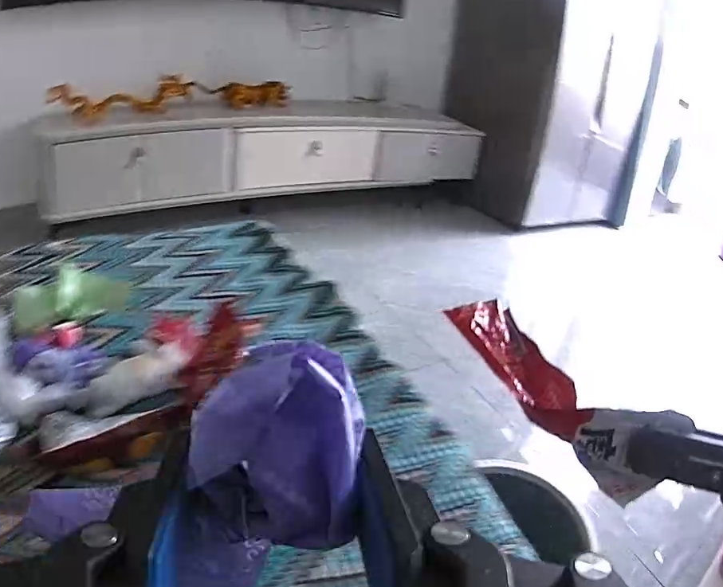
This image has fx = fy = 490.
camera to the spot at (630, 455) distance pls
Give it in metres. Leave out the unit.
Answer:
0.17
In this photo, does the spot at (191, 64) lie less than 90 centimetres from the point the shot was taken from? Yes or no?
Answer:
no
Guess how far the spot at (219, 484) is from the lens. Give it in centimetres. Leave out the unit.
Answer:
10
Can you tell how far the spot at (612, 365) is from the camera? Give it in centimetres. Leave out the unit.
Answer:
138
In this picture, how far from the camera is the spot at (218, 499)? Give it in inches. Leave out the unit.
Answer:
4
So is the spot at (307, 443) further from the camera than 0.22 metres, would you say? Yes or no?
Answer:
no
